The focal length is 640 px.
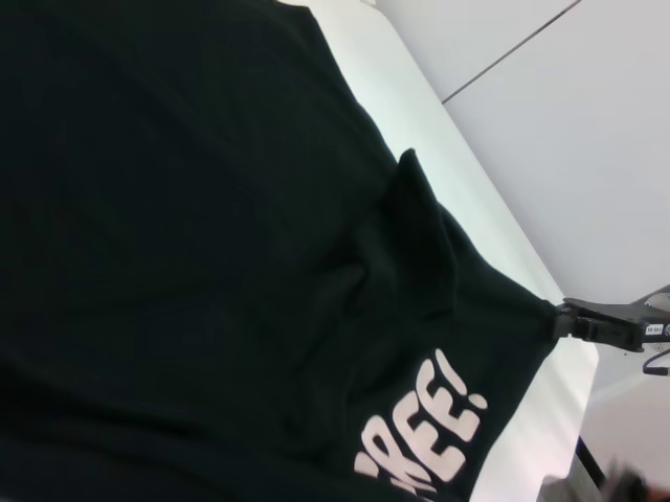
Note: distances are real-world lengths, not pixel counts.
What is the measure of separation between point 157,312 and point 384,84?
54.9 cm

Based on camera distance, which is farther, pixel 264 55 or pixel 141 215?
pixel 264 55

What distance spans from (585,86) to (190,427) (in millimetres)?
779

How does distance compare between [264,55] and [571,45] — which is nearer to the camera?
[264,55]

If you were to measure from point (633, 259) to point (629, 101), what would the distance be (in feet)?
0.690

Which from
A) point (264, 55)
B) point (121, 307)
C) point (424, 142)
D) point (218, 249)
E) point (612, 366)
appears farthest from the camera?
point (612, 366)

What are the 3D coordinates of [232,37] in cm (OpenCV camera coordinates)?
(-6.9, -15.8, 46.5)

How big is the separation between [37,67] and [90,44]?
47 millimetres

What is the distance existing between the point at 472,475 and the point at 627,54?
2.129 ft

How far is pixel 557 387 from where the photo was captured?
64.9cm

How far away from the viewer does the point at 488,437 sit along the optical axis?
0.452 m

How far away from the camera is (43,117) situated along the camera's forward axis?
0.298m

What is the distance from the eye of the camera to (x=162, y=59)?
39.4cm

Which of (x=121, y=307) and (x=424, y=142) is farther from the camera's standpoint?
(x=424, y=142)

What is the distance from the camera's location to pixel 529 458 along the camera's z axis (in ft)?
1.645

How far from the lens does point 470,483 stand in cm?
40.7

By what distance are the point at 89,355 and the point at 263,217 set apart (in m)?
0.161

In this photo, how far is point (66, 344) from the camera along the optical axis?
0.797 ft

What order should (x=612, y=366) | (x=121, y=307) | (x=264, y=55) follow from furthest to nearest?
1. (x=612, y=366)
2. (x=264, y=55)
3. (x=121, y=307)

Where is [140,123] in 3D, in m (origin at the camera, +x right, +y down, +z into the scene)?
(-0.101, -0.071, 0.348)

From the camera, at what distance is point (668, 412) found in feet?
7.756

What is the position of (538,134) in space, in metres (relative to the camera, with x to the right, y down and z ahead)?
(0.295, -0.169, 0.899)

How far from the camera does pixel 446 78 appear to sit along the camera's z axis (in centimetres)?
94.2
